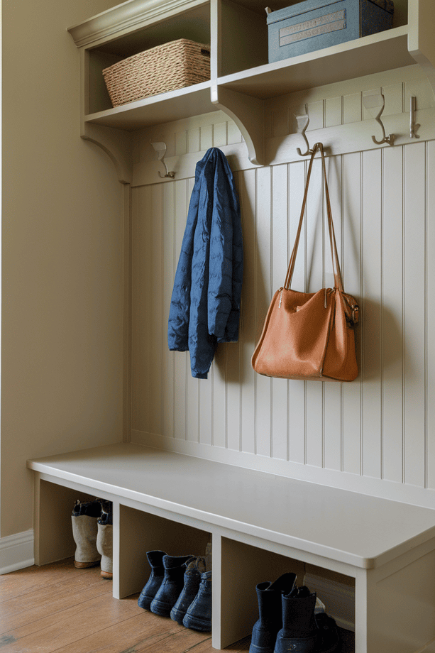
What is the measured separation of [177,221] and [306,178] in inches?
26.8

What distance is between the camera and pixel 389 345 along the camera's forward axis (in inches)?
80.9

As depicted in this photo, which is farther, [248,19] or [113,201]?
[113,201]

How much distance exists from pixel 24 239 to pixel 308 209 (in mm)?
1083

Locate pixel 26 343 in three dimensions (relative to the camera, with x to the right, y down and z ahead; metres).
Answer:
(-0.72, 0.06, 2.57)

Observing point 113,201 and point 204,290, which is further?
point 113,201

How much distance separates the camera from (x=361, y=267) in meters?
2.11

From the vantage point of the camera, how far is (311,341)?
2056 mm

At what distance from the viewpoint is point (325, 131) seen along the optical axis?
7.13 feet

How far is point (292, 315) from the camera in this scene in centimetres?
209

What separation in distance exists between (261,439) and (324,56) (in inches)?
51.3

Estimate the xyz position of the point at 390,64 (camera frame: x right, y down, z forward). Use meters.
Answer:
(0.52, -0.78, 1.95)

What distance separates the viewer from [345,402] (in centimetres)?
217

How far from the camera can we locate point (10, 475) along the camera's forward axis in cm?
254

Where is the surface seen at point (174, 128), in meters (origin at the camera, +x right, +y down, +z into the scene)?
(-0.17, -0.80, 2.69)

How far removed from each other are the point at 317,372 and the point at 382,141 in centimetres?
73

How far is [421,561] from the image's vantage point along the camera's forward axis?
1848 millimetres

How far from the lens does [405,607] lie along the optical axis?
70.7 inches

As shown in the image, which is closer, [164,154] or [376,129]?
[376,129]

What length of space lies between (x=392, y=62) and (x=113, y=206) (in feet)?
4.45

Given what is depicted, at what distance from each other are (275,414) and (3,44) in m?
1.68
